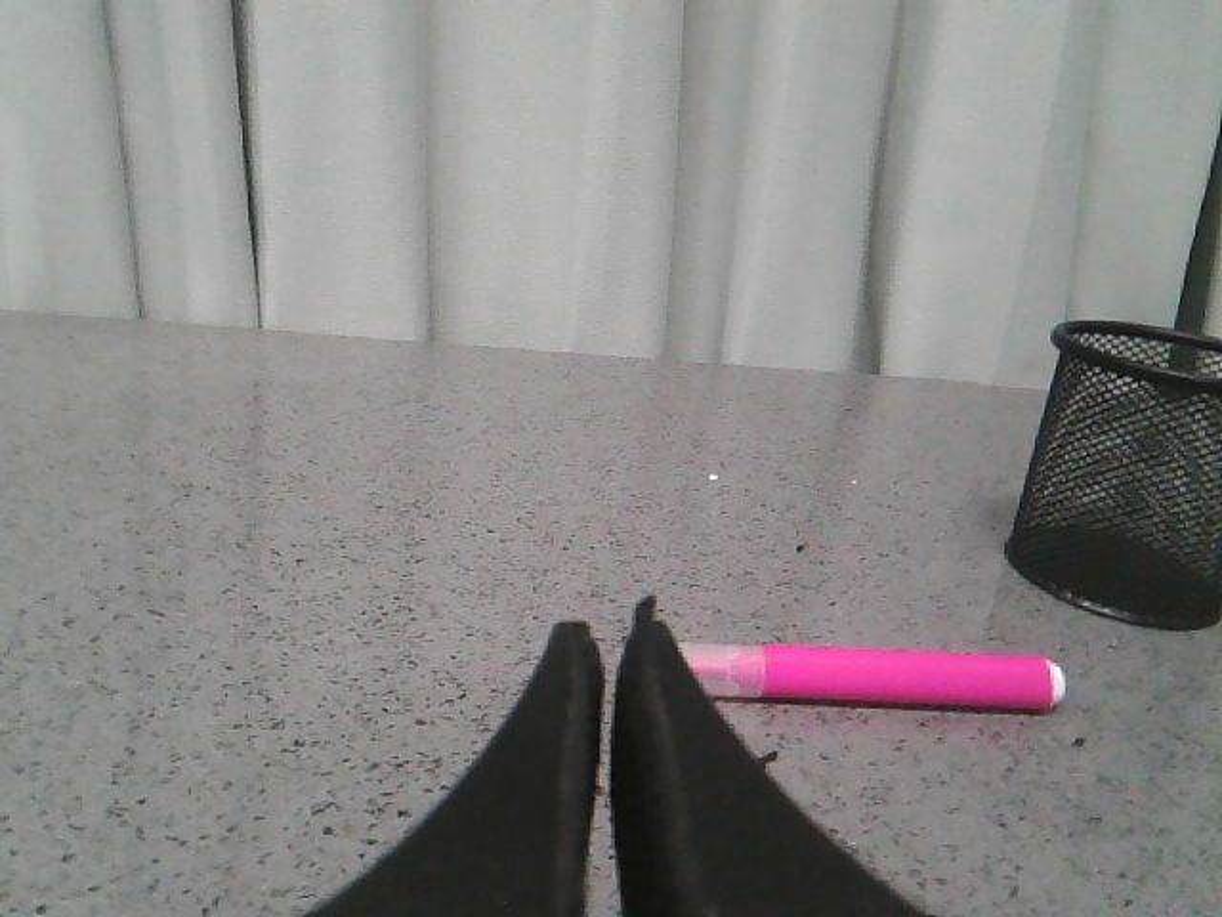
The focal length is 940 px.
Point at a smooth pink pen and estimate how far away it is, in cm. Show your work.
Location: (804, 673)
Edge pixels: (871, 701), (873, 650)
Apparent size = sqrt((873 - 871)^2 + (701 - 650)^2) = 51 px
Actual size: about 1.5 cm
Depth = focal length * actual size / apparent size = 940 * 1.5 / 51 = 27.6 cm
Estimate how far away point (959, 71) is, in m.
0.595
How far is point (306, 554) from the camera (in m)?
0.342
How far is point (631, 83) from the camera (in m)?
0.561
